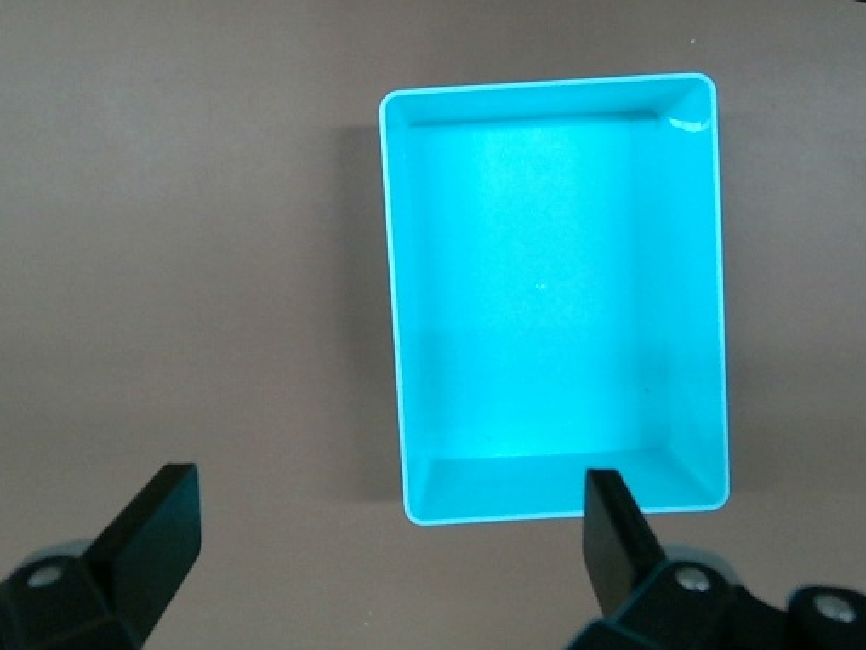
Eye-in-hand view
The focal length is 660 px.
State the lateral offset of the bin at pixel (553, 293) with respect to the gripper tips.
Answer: Right by 4.4 in.
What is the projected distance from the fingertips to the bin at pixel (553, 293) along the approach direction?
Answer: 16.0 in.
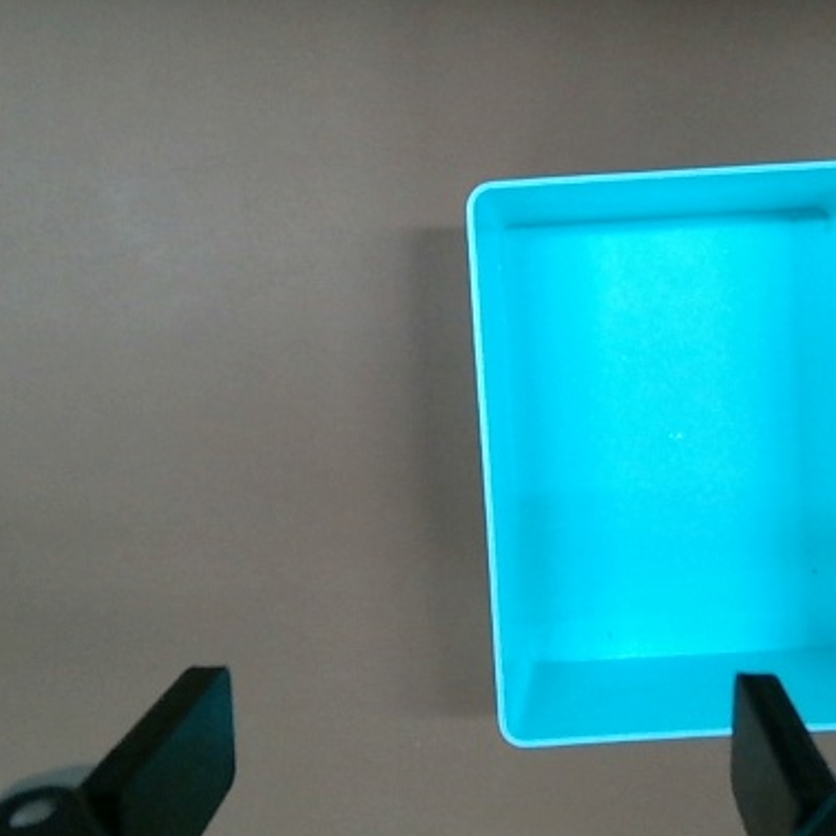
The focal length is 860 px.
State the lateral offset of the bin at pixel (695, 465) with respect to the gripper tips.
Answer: Right by 4.5 in.
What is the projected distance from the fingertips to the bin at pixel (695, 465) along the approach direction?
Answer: 15.9 in.
